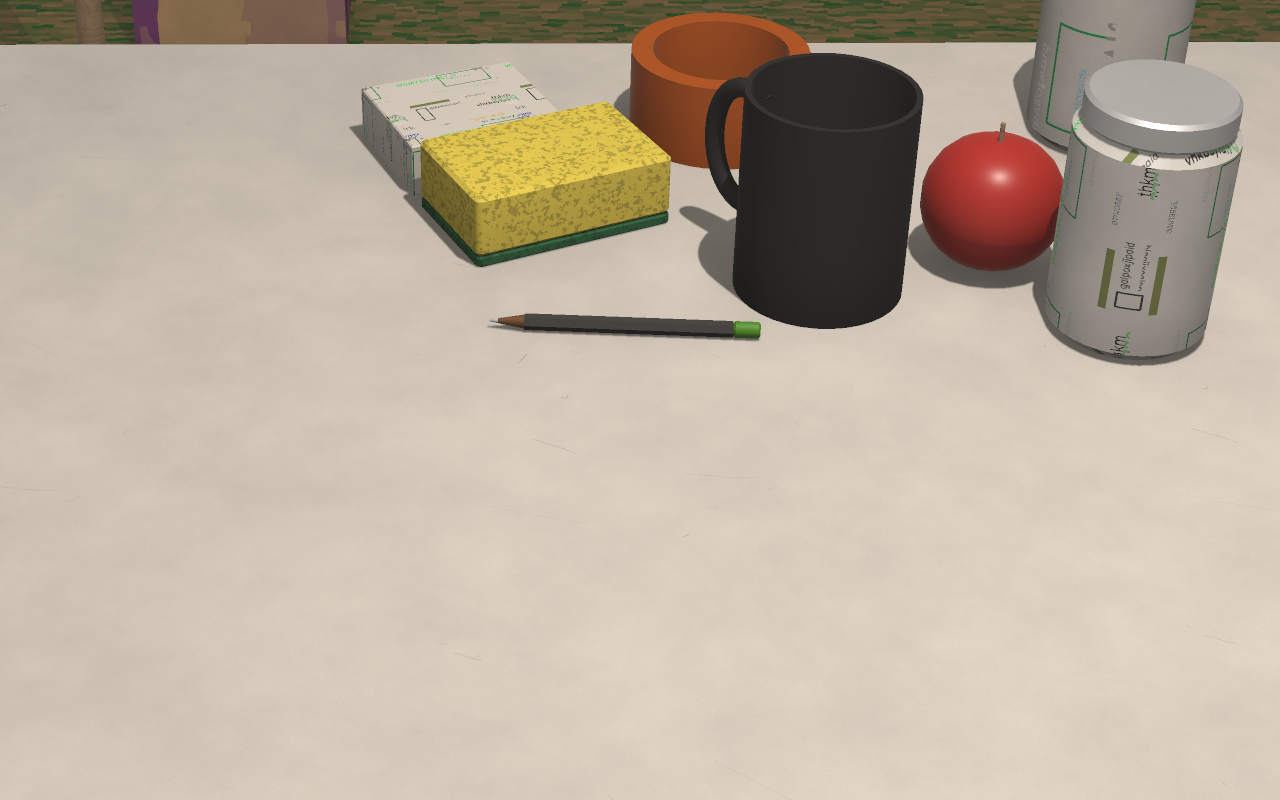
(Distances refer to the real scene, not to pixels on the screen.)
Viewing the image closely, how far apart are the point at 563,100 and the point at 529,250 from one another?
179 mm

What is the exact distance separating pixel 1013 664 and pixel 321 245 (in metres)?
0.442

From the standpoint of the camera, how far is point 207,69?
1.311m

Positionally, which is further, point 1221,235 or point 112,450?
point 1221,235

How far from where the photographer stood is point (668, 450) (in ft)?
3.298

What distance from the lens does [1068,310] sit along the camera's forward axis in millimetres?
1079

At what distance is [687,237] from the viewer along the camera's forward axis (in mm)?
1165

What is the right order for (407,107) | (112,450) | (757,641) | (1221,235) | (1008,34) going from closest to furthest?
(757,641) < (112,450) < (1221,235) < (407,107) < (1008,34)

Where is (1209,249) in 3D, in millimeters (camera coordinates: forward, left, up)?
(1051, -266, 70)

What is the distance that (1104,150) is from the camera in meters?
1.027

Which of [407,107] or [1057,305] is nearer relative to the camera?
[1057,305]

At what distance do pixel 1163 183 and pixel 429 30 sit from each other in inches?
77.54

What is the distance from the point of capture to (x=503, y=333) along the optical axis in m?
1.082

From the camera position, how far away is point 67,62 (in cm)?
131.3

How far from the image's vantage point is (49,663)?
0.873m

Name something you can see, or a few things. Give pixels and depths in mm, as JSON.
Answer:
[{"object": "pencil", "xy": [633, 325], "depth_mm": 1081}, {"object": "sponge", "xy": [544, 183], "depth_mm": 1127}]

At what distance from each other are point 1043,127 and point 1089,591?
40.3 cm

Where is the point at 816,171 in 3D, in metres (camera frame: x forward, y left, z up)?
(1.048, -0.082, 0.106)
